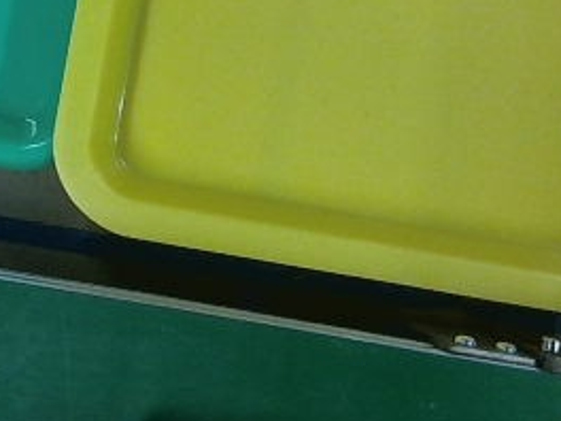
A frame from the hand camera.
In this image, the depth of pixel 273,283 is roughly 411 mm.
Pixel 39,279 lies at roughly 340 mm from the camera.
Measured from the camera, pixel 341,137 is 412 mm away.
